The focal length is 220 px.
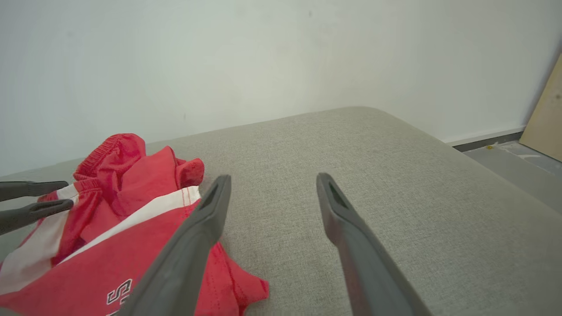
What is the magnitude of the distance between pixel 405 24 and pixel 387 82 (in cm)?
15.5

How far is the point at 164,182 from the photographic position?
22.6 centimetres

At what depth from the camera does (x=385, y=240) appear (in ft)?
0.659

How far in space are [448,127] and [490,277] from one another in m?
0.788

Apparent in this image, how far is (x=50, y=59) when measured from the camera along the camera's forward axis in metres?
0.488

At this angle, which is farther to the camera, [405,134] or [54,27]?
[54,27]

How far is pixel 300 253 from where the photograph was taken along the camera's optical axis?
20.0cm

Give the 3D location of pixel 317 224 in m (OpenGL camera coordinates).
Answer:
(0.039, -0.070, -0.222)

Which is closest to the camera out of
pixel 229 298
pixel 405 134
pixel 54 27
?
pixel 229 298

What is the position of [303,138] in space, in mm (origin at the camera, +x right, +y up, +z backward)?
(41, 33, -382)

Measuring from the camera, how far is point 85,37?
0.481 meters

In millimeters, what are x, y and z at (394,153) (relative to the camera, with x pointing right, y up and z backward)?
(170, 4, -318)

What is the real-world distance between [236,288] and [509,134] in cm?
124.5

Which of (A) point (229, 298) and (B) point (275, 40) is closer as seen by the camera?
(A) point (229, 298)

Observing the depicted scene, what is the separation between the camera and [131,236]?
0.181m

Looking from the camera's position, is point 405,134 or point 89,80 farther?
point 89,80

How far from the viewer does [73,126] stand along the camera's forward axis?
22.35 inches

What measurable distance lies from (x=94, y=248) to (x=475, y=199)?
380mm

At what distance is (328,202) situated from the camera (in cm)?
9.0

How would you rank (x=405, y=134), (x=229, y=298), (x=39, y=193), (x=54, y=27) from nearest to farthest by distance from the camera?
(x=229, y=298), (x=39, y=193), (x=405, y=134), (x=54, y=27)

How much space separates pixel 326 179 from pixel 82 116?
28.51 inches

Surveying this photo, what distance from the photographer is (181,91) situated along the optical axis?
57.2cm
